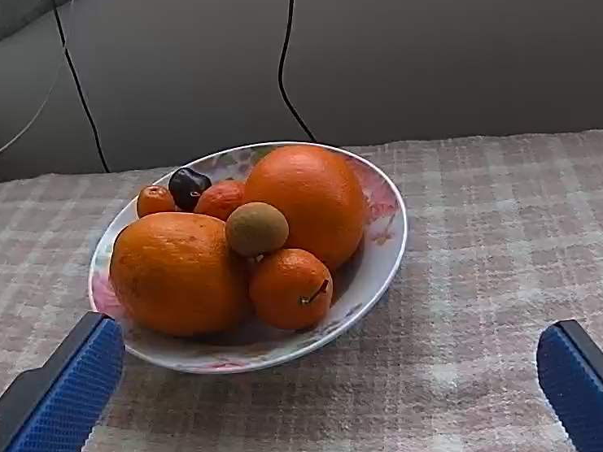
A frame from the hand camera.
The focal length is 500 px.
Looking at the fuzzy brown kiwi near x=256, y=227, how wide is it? 0.03 m
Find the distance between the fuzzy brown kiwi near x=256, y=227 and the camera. 0.22 m
